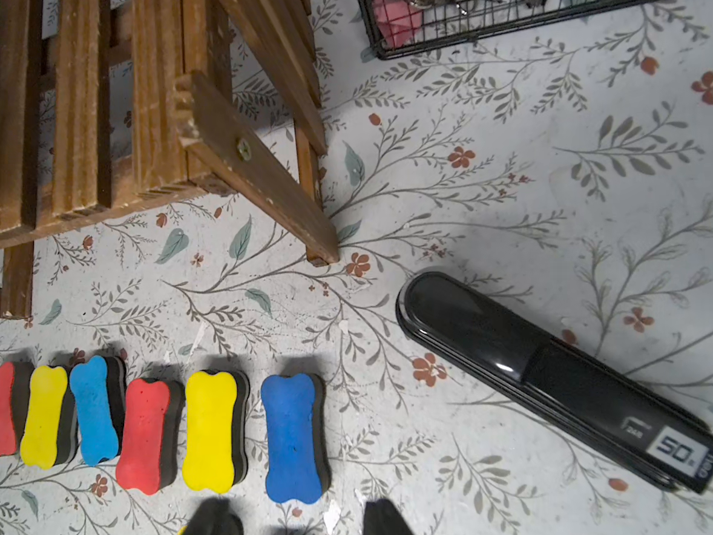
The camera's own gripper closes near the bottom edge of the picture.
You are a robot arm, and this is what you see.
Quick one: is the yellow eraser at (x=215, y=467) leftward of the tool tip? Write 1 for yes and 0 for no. 1
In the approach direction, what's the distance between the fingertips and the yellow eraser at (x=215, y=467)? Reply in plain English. About 12.4 cm, forward only.
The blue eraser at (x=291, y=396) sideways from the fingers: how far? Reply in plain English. For the blue eraser at (x=291, y=396): 0.6 cm left.
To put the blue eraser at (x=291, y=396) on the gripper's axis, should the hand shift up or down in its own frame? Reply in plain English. You'd move down.
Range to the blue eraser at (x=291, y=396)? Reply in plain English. It's 25.1 cm away.
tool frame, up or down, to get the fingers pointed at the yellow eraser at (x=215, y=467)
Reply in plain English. It's down.
